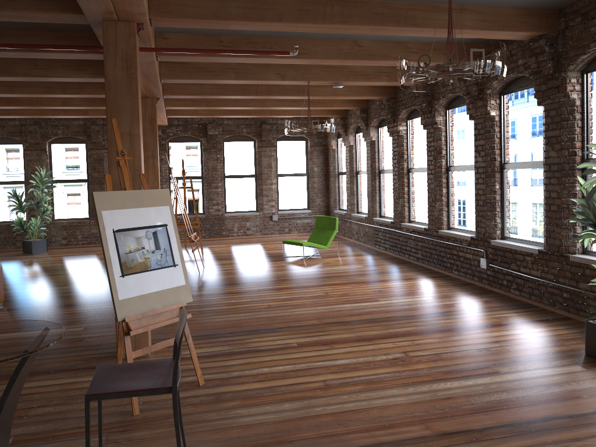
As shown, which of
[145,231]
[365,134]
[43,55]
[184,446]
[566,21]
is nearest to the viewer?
[184,446]

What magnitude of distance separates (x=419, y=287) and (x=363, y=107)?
16.9 feet

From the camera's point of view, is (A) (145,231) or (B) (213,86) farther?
(B) (213,86)

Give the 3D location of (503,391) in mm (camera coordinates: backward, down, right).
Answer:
(-3821, 1421, 1525)

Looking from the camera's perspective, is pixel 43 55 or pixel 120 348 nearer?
pixel 120 348

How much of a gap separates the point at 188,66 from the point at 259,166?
6.80m

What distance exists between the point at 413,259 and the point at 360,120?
3.56 m

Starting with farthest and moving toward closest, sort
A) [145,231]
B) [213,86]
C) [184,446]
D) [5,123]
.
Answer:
[5,123]
[213,86]
[145,231]
[184,446]

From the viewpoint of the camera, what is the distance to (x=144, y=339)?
4.79 meters

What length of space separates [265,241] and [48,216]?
18.3 feet

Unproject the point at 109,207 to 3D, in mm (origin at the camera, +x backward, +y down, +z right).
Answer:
(-3825, 58, -1401)

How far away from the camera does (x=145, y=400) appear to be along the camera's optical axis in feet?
12.6

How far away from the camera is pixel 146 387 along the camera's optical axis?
2293 mm

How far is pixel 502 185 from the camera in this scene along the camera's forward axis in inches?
279

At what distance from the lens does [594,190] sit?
4208 mm

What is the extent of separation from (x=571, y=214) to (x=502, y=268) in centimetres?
139

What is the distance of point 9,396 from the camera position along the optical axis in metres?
2.26

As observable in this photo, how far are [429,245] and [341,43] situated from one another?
3.98 m

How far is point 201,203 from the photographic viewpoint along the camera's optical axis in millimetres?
14119

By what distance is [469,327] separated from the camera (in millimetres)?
5405

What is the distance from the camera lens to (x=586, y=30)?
5287 millimetres

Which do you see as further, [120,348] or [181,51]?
[181,51]

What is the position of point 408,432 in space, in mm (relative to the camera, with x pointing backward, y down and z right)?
(-3250, 1469, 699)
